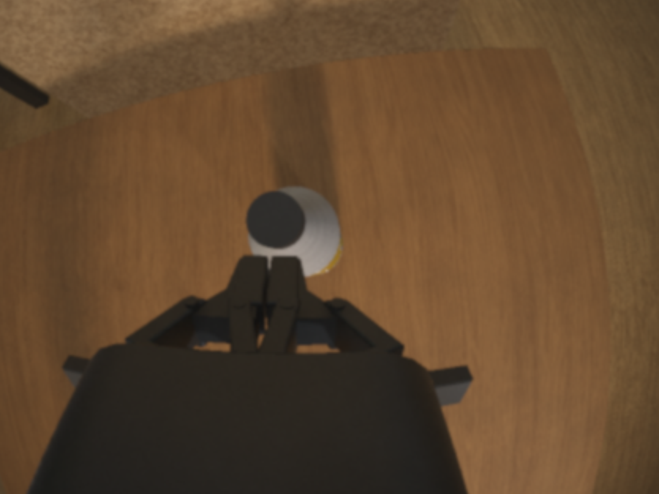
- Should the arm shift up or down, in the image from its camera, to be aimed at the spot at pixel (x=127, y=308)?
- down
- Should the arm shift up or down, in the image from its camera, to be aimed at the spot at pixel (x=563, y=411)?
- down
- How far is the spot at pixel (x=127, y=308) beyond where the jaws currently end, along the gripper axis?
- 193 millimetres
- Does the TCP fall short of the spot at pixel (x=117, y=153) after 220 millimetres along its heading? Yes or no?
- yes
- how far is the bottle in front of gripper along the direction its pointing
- 49 millimetres
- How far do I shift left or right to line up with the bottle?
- right by 5 millimetres
